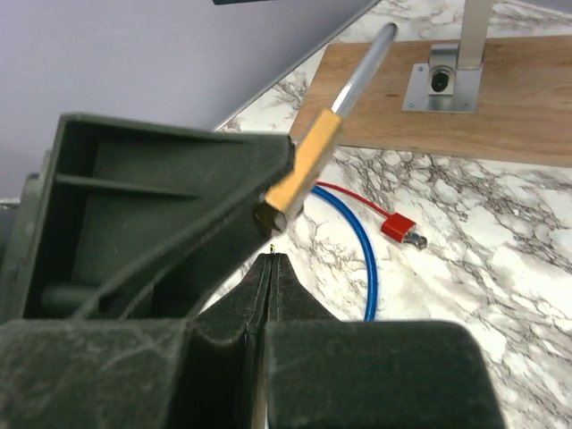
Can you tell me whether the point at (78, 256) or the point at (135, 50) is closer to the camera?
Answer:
the point at (78, 256)
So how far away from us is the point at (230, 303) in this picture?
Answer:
9.2 cm
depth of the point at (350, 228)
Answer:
48.1 cm
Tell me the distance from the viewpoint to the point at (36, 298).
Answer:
10.8 cm
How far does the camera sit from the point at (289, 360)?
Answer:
3.2 cm
